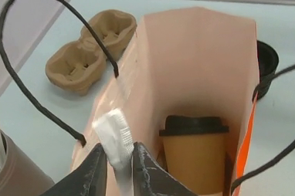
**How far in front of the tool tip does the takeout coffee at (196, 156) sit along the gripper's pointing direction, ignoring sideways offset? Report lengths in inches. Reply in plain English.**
Around 4.3 inches forward.

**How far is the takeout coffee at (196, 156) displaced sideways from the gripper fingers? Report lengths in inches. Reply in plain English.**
Estimate: 3.6 inches right.

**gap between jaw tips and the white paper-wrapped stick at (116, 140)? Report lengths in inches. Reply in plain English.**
Around 0.5 inches to the white paper-wrapped stick at (116, 140).

